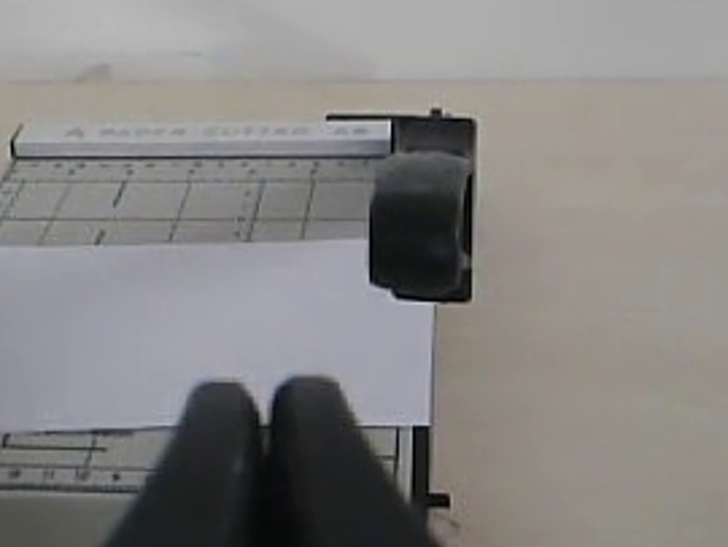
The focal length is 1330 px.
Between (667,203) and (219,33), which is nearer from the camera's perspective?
(667,203)

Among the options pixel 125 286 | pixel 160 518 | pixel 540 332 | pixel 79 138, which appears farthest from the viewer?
pixel 79 138

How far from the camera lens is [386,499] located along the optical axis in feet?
0.32

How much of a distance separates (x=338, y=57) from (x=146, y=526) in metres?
0.63

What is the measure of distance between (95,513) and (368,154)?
0.21 m

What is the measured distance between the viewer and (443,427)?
0.47m

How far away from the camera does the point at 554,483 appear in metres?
0.44

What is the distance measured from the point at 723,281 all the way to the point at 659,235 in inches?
1.57

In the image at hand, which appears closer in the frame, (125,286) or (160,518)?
(160,518)

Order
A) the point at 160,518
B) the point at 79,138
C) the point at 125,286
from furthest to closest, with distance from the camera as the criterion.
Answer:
the point at 79,138, the point at 125,286, the point at 160,518

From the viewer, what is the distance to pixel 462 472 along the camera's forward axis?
44.6 cm

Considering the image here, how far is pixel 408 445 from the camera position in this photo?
40.0 cm

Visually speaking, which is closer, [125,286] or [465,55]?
[125,286]

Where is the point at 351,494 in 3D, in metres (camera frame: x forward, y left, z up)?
(0.096, 0.001, -0.015)

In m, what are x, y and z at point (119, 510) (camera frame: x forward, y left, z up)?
(0.384, 0.069, -0.067)

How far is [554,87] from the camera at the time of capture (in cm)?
69.3

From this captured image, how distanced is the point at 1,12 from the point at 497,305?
13.64 inches

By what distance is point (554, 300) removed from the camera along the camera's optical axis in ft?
1.73

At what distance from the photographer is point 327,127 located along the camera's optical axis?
55.9 centimetres

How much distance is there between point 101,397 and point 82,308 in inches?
2.05

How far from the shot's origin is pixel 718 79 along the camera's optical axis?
689 millimetres

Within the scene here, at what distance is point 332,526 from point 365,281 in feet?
1.25

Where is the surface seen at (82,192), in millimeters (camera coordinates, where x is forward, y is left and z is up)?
(533, 114, 32)
